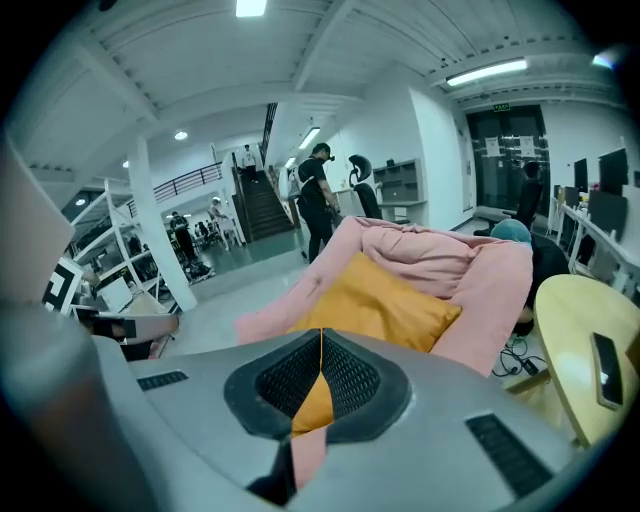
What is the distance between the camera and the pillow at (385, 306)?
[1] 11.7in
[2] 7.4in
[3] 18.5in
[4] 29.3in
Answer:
[1] 11.7in
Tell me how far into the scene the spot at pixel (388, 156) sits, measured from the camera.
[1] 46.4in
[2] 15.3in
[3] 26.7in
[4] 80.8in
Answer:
[4] 80.8in
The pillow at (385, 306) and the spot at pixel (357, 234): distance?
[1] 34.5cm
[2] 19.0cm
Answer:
[1] 34.5cm
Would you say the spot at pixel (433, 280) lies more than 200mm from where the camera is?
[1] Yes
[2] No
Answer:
[1] Yes
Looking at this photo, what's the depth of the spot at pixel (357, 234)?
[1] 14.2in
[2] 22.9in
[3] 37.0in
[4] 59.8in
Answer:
[2] 22.9in
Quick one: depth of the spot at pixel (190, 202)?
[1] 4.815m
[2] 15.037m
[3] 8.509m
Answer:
[1] 4.815m
